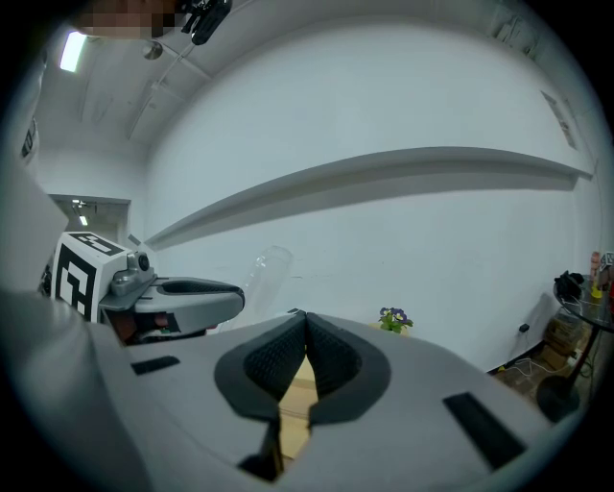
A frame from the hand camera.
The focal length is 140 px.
Is it pixel <313, 140> or pixel <204, 215> that's farther from the camera?

Pixel <204, 215>.

is pixel <366, 260> behind pixel <259, 233> depth-wise

no

Is the distance from the camera to pixel <294, 159> smaller than the distance from the camera to pixel <251, 254>?

yes

How far is pixel <220, 164> from where the picture was taken?

I'd estimate 0.723 m.

